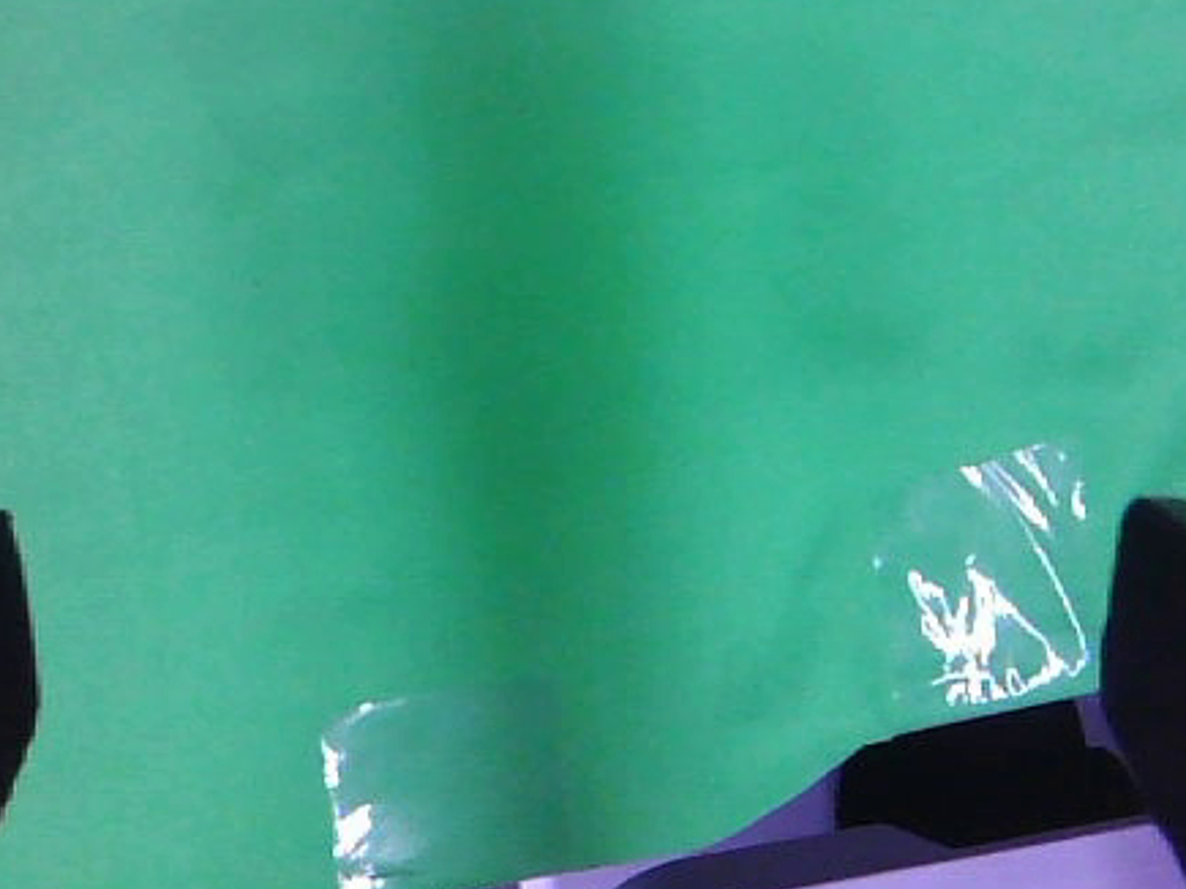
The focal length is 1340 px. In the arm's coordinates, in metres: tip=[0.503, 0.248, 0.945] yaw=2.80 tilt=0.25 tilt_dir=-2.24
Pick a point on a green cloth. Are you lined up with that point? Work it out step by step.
Green cloth: at (440, 156)
Going straight down, the gripper lands at: (489, 261)
Error right in the picture ≈ -0.013 m
Error up in the picture ≈ 0.027 m
Picture right, in the arm's axes = (cos(yaw), sin(yaw)) = (cos(2.80), sin(2.80)) = (-0.942, 0.335)
Picture up, in the arm's axes = (-sin(yaw), cos(yaw)) = (-0.335, -0.942)
Move = error right × picture right + error up × picture up = -0.013 × (-0.942, 0.335) + 0.027 × (-0.335, -0.942) = (0.003, -0.030) m
Goal = tip + move = (0.503, 0.248) + (0.003, -0.030) = (0.506, 0.218) m
Length of the move = √(0.003² + (-0.030)²) = 0.030 m
Lined up (within 0.02 m)? 0.030 ≥ 0.02, so no
